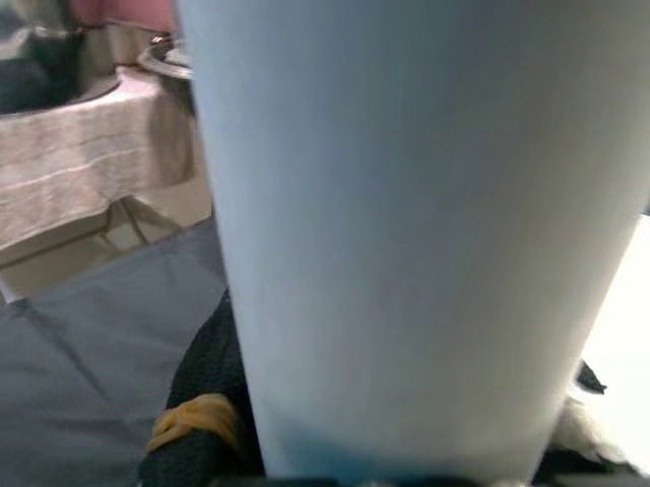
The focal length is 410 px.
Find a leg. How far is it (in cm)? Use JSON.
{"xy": [406, 233], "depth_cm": 4.4}
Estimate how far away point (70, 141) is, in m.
0.592
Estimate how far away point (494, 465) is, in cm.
6.3
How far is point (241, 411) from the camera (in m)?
0.071
